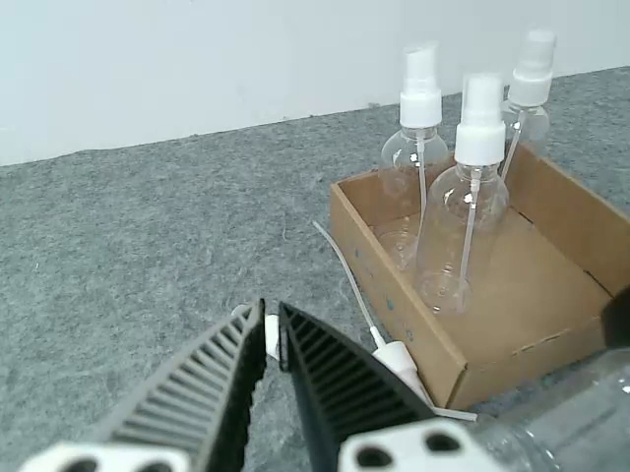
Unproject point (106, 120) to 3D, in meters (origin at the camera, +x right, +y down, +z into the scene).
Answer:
(-0.178, -0.101, 0.402)

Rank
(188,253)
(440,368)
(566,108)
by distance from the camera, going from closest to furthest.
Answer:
(440,368), (188,253), (566,108)

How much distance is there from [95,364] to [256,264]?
101mm

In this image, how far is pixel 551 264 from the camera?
28.6cm

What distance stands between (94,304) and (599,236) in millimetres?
297

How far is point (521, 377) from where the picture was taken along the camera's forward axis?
22.1 centimetres

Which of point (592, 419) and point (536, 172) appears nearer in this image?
point (592, 419)

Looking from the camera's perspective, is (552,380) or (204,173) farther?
(204,173)

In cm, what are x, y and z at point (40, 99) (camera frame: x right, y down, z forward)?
(-22.6, -11.3, 38.2)

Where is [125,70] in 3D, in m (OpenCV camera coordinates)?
(-0.154, -0.139, 0.384)

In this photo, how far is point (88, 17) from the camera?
36.0 cm

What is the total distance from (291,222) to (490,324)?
0.457 feet

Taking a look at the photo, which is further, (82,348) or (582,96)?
(582,96)

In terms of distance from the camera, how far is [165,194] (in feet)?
1.067

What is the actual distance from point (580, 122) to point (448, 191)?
0.233m

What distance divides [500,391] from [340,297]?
0.314 ft

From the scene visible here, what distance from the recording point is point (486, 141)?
0.215 metres

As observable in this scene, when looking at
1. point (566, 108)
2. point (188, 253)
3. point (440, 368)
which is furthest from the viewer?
point (566, 108)

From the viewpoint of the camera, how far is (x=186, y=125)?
1.380 ft

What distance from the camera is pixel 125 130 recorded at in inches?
16.16

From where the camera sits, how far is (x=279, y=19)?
38.9 centimetres

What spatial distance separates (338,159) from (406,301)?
0.560 ft

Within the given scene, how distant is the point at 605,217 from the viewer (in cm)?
26.6
